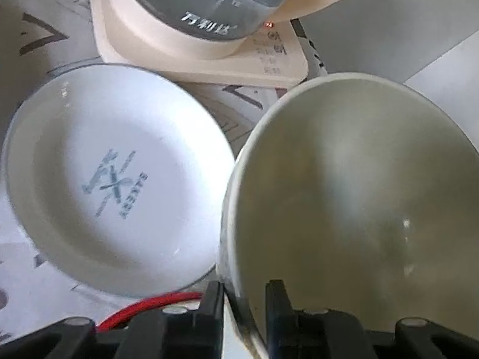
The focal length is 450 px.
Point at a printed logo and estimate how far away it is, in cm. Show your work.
Pixel: (120, 190)
Edges: (96, 169), (136, 199)
Size in pixels = √((136 − 96)² + (199 − 169)²) = 50 px
Actual size ≈ 3.7 cm
Distance from the camera = focal length × actual size ÷ size in pixels = 450 × 3.7 ÷ 50 = 33.3 cm
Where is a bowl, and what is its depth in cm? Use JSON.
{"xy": [359, 195], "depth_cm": 22.1}
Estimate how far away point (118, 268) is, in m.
0.288
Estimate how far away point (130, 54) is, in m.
0.344
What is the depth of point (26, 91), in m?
0.305
